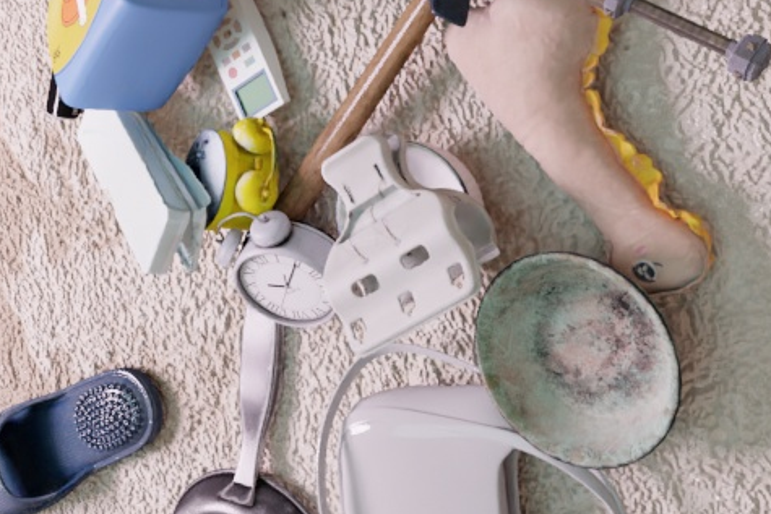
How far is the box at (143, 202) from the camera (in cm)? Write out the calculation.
Edge pixels: (113, 110), (191, 269)
True size ≈ 14.6 cm
Apparent size = √((191 - 113)² + (269 - 110)²) = 177 px
Focal length ≈ 1490 px
Depth = focal length · true size / apparent size = 1490 · 14.6 / 177 = 122.9 cm
